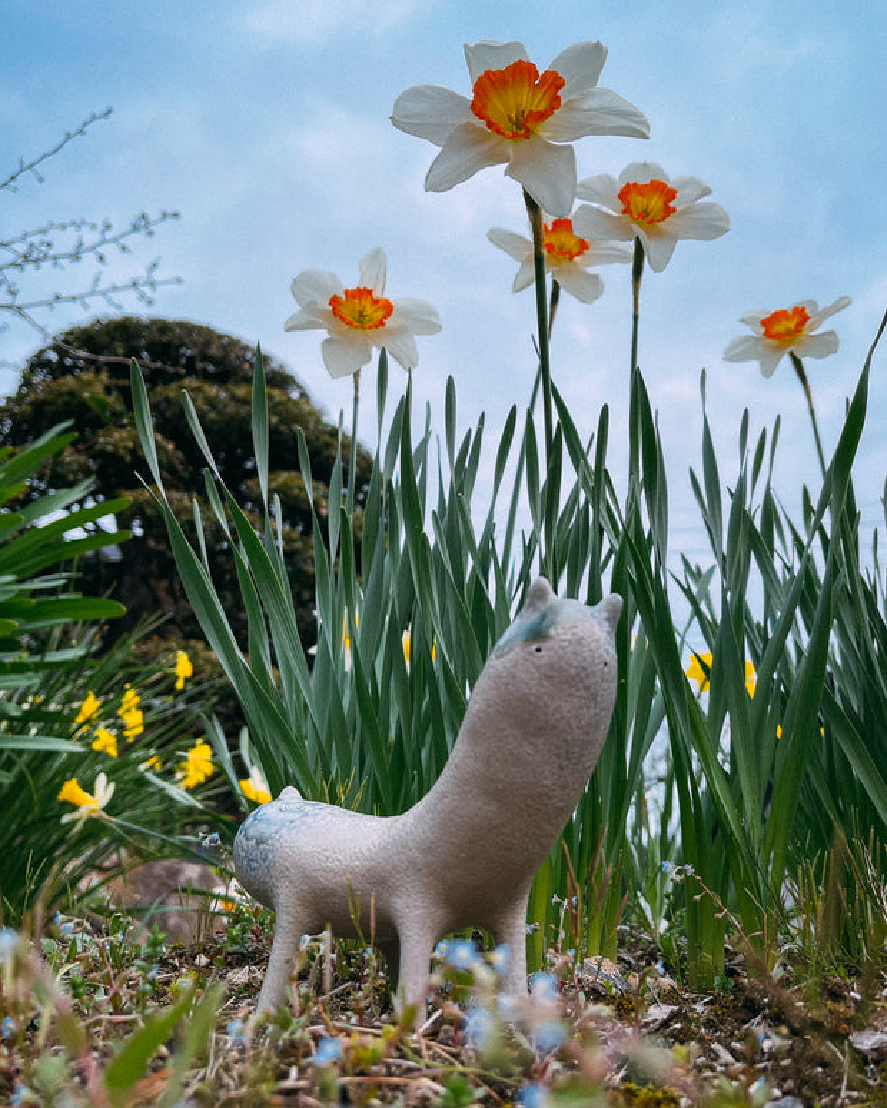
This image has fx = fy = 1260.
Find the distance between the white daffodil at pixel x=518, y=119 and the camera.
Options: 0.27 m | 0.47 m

0.47 m

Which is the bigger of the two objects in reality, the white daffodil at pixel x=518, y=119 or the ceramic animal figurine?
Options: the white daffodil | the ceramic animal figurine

the ceramic animal figurine

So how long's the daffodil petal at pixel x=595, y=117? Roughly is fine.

0.04 m

